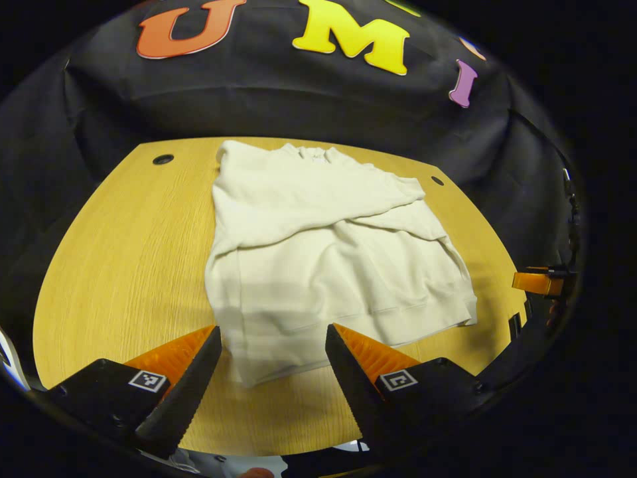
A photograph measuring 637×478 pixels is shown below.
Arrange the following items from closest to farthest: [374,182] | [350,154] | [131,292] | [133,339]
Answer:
[133,339] → [131,292] → [374,182] → [350,154]

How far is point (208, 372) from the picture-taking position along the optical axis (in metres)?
0.090

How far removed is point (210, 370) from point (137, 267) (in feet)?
0.655

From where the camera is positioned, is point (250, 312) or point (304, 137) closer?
point (250, 312)

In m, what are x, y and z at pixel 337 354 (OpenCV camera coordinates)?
(0.016, 0.082, 0.117)

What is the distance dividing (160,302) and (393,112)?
2.535 ft

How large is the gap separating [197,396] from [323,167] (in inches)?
18.40

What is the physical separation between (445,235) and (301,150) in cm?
38.9

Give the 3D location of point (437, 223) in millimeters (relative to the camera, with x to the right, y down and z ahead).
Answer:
(248, -37, 389)

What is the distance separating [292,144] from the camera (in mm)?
531

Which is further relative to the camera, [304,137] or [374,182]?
[304,137]

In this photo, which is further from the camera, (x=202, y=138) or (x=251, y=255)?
(x=202, y=138)

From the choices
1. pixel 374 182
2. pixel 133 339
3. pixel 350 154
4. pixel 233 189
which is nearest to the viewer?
pixel 133 339

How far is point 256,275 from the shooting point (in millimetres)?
229

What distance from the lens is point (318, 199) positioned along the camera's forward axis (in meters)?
0.336

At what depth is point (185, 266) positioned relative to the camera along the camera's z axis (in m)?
0.218

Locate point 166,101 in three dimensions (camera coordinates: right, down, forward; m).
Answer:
(-0.374, -0.434, 0.343)

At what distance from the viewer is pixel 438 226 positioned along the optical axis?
1.249 feet

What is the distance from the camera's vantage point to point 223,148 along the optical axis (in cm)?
31.9

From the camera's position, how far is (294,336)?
0.191 m

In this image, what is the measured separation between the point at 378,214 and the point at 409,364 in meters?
0.302

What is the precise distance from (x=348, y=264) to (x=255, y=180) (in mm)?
210

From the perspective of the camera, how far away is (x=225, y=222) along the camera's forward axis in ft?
0.872
